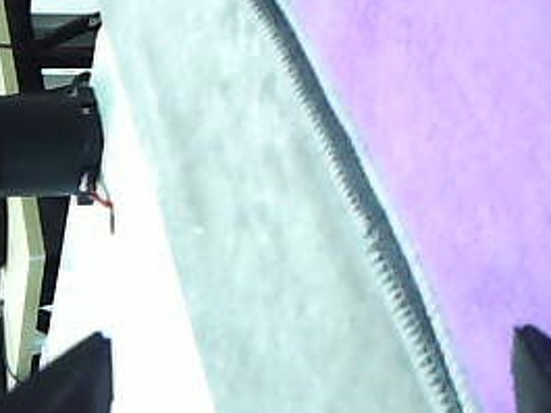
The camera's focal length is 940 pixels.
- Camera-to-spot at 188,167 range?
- 38.7 centimeters
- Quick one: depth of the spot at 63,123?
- 55.3 centimeters
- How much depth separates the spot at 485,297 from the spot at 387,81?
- 3.0 centimeters
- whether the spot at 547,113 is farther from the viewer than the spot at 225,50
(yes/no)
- no
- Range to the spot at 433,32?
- 19.1 centimeters
